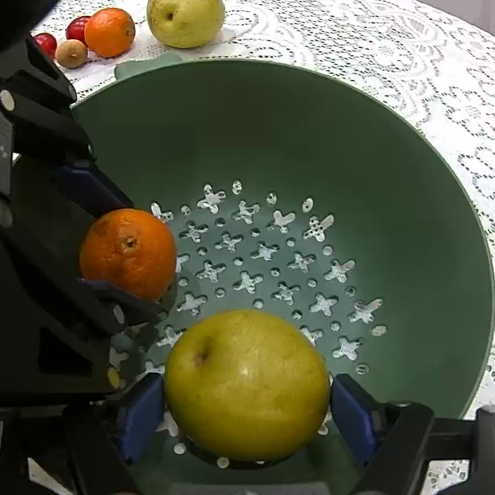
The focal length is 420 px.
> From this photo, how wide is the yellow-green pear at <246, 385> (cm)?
5.1
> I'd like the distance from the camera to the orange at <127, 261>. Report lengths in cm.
17.0
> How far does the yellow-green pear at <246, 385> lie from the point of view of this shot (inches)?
4.8
